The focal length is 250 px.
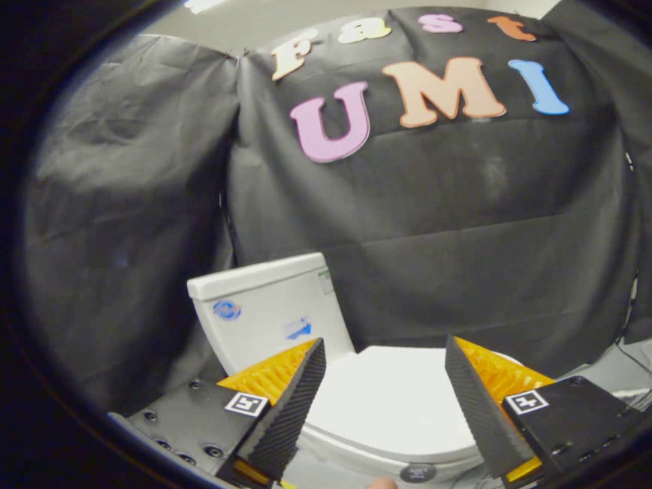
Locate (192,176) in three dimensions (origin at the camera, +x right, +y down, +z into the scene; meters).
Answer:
(-0.524, -0.285, 0.802)

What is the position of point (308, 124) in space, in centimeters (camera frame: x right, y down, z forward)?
(-9.2, -49.6, 80.4)

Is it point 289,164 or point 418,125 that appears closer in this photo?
point 418,125

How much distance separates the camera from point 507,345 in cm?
56.5

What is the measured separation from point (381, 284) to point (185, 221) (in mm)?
723

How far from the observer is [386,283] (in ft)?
2.394

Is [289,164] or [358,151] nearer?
[358,151]

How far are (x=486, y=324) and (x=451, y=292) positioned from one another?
174mm

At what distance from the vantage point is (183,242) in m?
0.762

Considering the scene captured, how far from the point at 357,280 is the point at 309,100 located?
0.776 meters

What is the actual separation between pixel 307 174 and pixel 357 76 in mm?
452

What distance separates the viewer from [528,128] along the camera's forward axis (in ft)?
1.553

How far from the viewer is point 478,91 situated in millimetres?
511

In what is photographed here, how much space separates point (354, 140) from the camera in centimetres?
72.8

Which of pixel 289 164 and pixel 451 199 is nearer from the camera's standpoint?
pixel 451 199

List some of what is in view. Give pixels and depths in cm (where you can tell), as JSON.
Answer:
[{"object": "closed toilet lid", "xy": [384, 399]}, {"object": "booth wall", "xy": [445, 215], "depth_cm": 63.4}]

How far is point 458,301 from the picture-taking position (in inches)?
25.05

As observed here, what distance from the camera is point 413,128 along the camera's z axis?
632 mm
